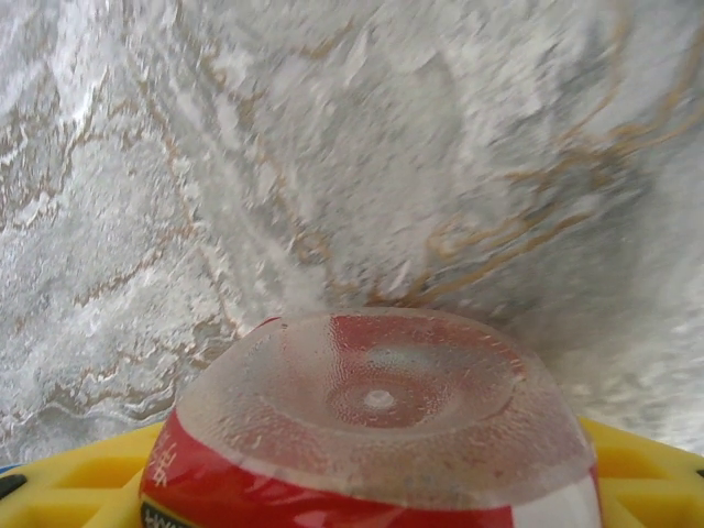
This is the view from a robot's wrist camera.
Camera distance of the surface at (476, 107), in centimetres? Approx. 10.1 cm
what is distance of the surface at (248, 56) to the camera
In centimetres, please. Approx. 12.5 cm
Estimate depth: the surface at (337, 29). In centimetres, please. Approx. 11.3 cm
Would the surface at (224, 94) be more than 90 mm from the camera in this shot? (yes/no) Yes
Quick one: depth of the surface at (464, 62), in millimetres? Approx. 101 mm
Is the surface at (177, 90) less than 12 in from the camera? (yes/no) Yes
